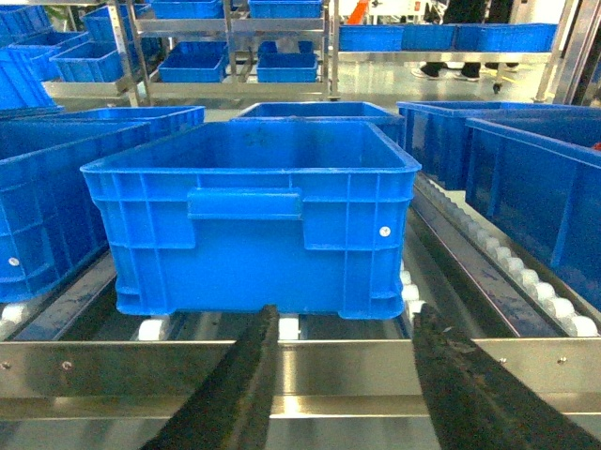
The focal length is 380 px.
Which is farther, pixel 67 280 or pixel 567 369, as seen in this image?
pixel 67 280

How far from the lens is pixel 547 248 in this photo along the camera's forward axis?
51.6 cm

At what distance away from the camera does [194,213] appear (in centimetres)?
33.5

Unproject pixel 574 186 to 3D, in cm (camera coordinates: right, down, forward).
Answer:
(31.8, -5.8, 44.6)

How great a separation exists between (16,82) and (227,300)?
106.4 centimetres

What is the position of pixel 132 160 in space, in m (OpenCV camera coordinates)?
(-0.200, -0.085, 0.427)

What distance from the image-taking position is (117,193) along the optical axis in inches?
13.61

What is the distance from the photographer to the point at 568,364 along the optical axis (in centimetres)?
34.7

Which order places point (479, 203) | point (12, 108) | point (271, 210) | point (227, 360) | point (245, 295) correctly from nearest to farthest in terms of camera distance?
point (227, 360) → point (271, 210) → point (245, 295) → point (479, 203) → point (12, 108)

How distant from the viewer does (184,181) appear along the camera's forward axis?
338 millimetres

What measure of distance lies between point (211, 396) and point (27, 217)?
1.527 feet

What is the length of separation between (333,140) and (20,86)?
918 mm

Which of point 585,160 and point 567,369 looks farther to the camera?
point 585,160

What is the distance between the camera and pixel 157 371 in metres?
0.342

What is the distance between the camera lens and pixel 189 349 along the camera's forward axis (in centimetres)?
33.5

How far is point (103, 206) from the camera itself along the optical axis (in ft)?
1.176

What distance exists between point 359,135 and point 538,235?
35.7 cm
